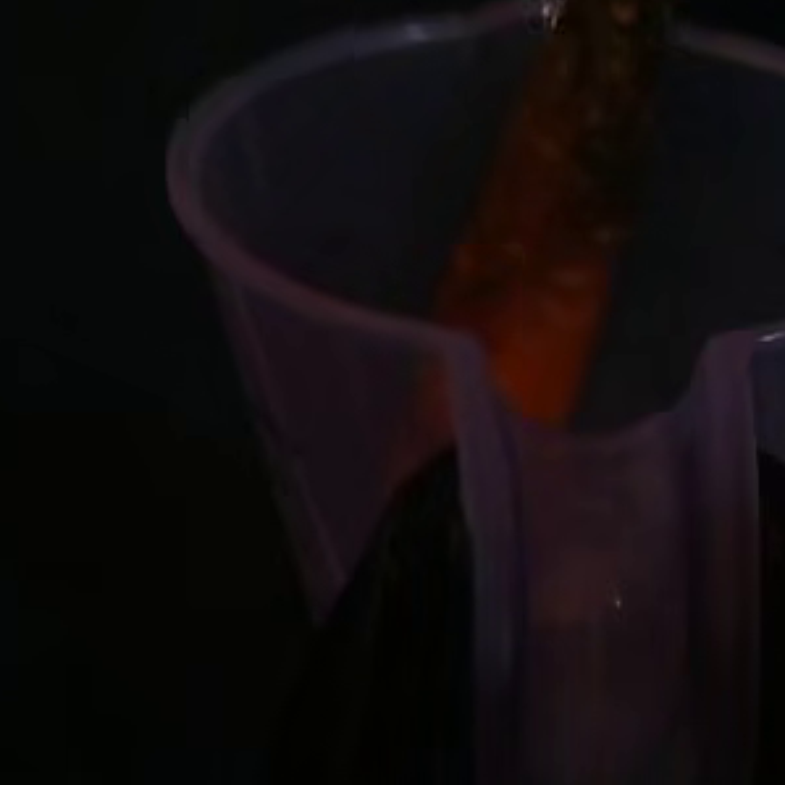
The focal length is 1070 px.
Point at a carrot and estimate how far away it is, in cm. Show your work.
Position in the image: (565, 213)
Edges: (514, 107), (642, 145)
Size in pixels = sqrt((642 - 514)^2 + (145 - 107)^2) = 134 px
Actual size: about 2.0 cm
Depth = focal length * actual size / size in pixels = 1070 * 2.0 / 134 = 16.0 cm
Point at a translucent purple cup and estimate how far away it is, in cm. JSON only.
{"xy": [613, 607], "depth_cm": 8.6}
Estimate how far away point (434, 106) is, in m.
0.17
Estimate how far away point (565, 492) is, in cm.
9.1
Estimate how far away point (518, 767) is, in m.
0.08
